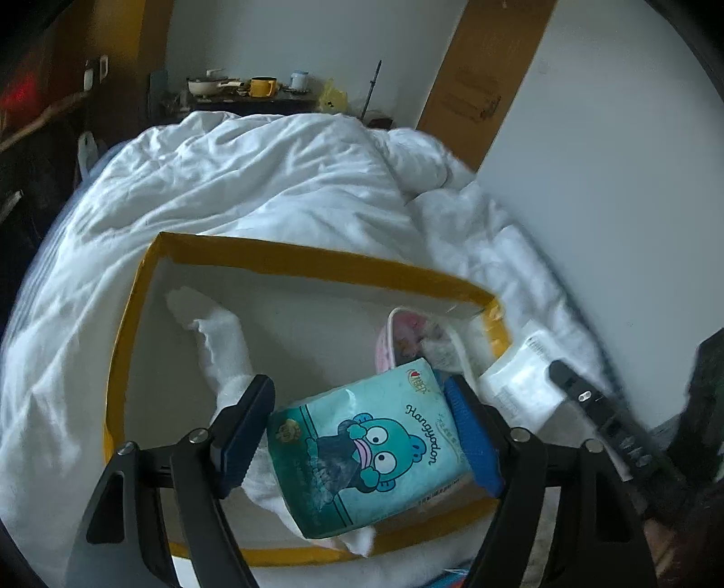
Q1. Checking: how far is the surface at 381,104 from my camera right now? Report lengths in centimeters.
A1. Approx. 199.3 cm

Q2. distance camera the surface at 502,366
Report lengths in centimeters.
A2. Approx. 20.1 cm

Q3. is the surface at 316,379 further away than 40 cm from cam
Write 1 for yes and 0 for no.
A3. 0

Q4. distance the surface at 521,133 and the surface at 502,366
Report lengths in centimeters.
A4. Approx. 173.3 cm

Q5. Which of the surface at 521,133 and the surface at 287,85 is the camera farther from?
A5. The surface at 287,85

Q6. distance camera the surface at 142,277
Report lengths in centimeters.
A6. Approx. 12.8 cm

